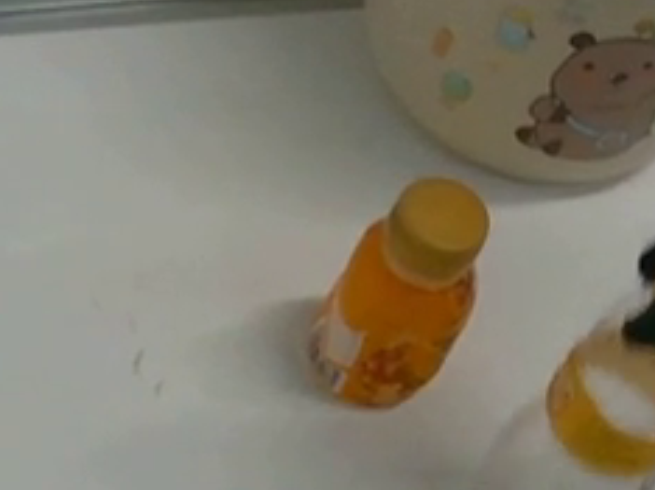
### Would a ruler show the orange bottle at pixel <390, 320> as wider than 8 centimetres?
No.

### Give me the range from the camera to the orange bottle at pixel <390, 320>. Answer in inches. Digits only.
18.8

